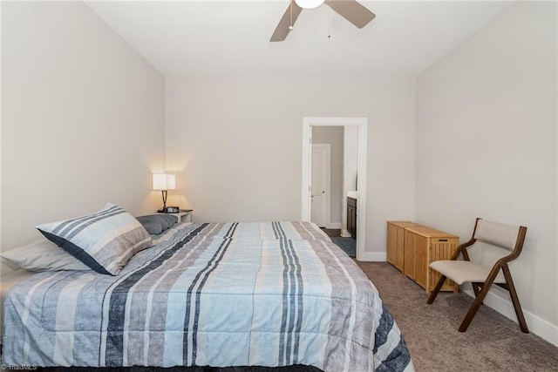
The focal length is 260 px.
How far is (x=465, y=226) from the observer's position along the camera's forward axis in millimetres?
2734

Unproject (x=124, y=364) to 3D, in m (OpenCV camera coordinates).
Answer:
(-0.71, 0.82, 1.16)

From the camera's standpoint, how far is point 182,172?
12.1 feet

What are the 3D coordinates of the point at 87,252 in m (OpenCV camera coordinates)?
(-1.01, 0.35, 1.35)

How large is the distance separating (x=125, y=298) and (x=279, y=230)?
1.50 metres

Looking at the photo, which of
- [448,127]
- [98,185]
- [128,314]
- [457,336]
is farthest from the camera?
[448,127]

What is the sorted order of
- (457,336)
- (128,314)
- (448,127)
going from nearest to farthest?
(128,314)
(457,336)
(448,127)

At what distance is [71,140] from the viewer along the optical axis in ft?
6.42

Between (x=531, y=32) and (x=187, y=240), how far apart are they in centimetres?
318

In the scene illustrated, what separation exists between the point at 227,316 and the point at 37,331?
2.86 ft

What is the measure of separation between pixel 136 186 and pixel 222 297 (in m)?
2.23

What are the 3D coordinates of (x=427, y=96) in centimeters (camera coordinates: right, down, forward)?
(199, -120, 341)

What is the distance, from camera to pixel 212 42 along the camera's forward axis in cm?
272

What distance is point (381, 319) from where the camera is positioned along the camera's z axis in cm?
121

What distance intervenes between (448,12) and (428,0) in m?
0.31

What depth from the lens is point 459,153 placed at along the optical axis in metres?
2.79

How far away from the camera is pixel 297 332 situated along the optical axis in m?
1.18

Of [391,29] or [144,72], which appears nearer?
[391,29]

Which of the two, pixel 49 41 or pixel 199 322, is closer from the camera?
pixel 199 322

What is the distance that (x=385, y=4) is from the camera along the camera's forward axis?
2.14 meters

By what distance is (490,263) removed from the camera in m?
2.38

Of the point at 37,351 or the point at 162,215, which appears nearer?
the point at 37,351

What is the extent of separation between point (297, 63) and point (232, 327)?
3.02 m
